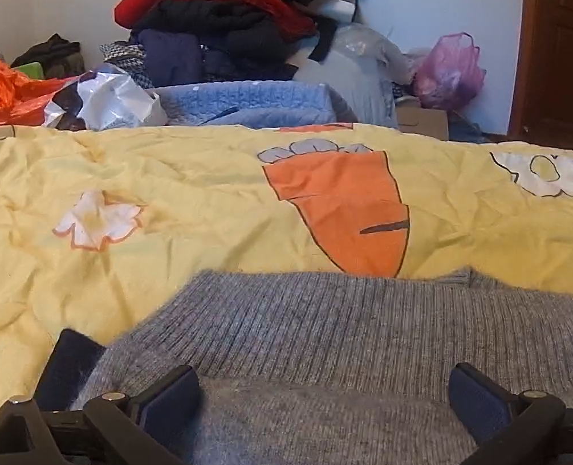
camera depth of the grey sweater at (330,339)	16.0 cm.
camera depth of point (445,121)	160.6 cm.
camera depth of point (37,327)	17.7 cm.
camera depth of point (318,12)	143.2 cm.
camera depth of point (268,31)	126.6 cm.
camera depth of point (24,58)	185.5 cm.
